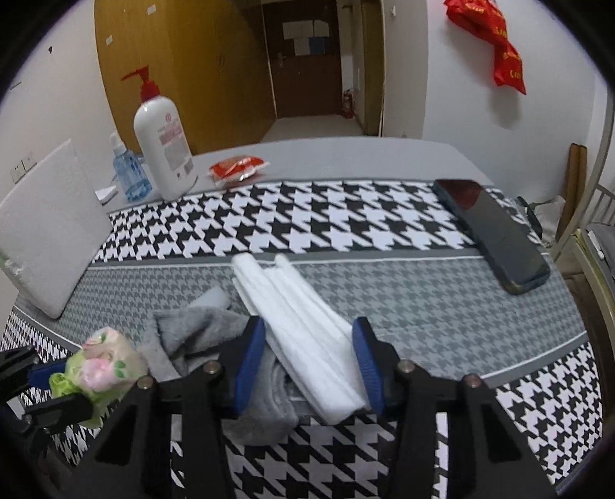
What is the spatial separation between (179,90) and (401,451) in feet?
4.942

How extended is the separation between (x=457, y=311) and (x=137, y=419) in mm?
188

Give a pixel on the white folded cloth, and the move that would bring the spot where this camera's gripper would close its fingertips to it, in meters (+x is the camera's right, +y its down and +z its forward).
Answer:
(296, 319), offset (-0.007, -0.005, -0.003)

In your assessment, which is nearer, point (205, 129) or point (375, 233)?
point (375, 233)

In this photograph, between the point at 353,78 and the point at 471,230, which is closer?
the point at 471,230

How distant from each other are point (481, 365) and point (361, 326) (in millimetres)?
97

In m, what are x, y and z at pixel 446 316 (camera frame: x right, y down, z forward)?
(0.098, 0.039, 0.142)

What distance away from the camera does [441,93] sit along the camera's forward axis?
0.781 meters

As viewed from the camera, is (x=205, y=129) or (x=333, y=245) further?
(x=205, y=129)

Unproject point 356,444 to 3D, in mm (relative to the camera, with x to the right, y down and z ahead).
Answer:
(26, 99, 97)

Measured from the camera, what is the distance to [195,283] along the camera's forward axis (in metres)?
0.183

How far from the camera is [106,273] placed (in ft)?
0.667

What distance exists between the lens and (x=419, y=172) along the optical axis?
0.912 ft

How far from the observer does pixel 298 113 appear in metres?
3.168

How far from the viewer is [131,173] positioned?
28.2 cm

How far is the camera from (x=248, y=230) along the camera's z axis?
0.727 feet

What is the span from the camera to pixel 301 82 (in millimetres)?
2770

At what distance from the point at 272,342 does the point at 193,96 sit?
156.1 centimetres
